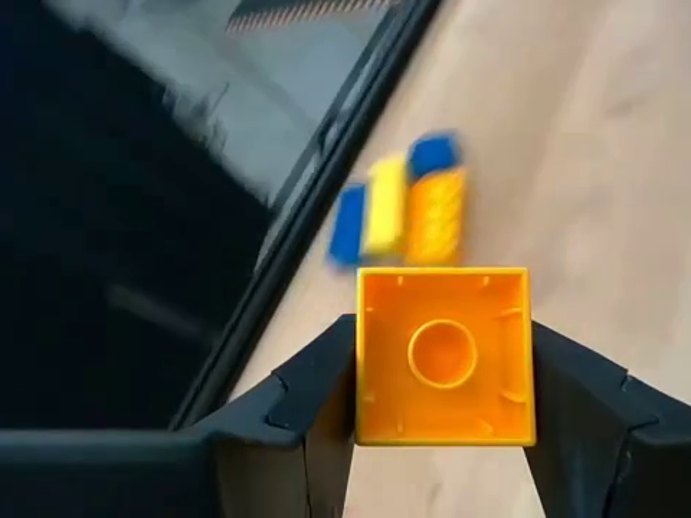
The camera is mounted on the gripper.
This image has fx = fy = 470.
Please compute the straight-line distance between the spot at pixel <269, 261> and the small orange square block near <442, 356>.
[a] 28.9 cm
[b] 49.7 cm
a

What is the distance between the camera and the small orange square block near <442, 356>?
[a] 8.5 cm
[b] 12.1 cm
a

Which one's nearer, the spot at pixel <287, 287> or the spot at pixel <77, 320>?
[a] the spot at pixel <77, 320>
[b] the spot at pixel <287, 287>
b

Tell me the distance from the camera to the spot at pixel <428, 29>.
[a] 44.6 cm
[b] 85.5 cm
a

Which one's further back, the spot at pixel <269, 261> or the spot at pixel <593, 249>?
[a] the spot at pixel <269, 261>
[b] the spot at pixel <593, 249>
a

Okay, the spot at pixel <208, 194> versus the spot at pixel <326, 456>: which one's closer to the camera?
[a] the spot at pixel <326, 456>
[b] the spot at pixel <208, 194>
a

